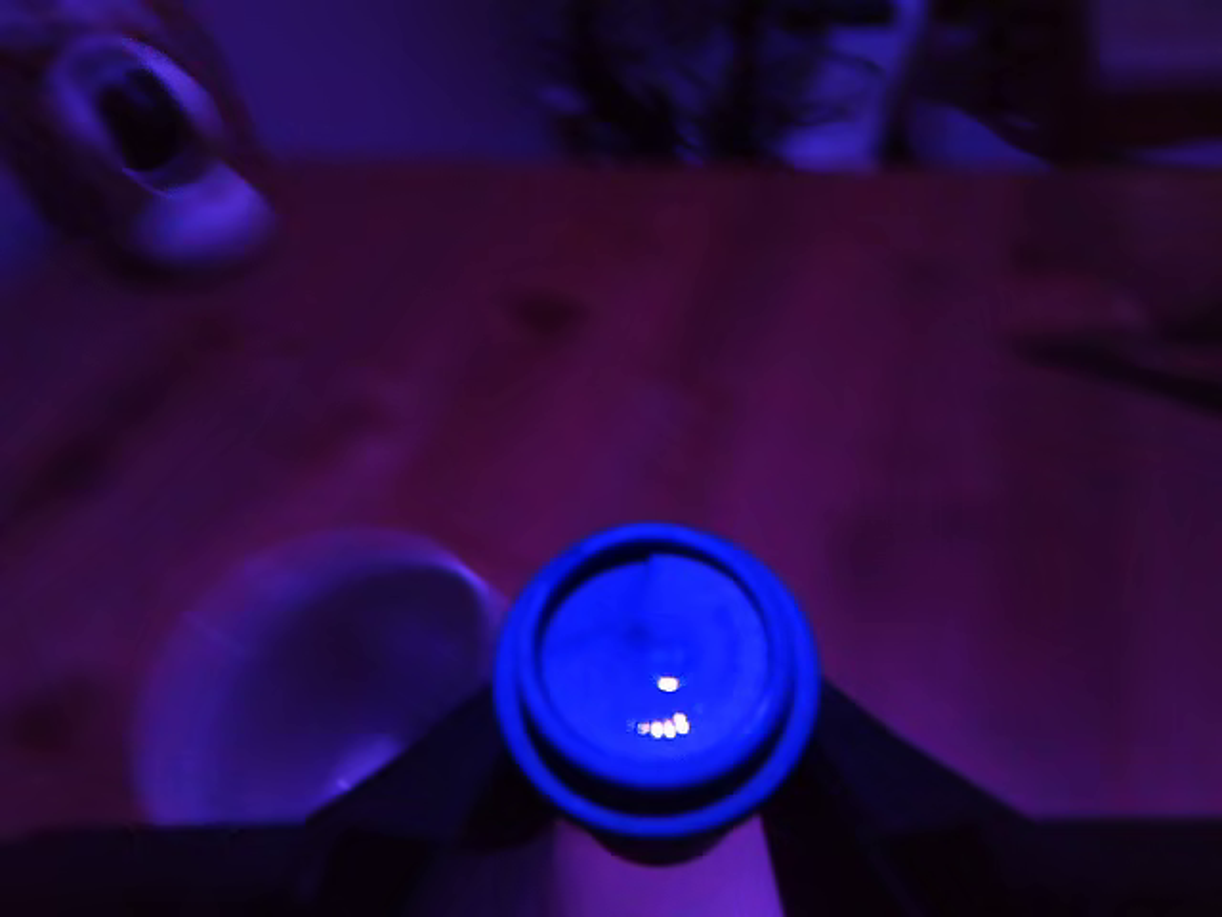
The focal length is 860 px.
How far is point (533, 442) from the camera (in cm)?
36.7
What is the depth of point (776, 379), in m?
0.37
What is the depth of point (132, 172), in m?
0.47
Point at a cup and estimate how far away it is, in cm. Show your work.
Pixel: (655, 682)
Edge pixels: (545, 571), (769, 795)
Size in pixels = sqrt((769 - 545)^2 + (795 - 571)^2) = 317 px
True size ≈ 3.2 cm
Depth = focal length * true size / size in pixels = 860 * 3.2 / 317 = 8.7 cm
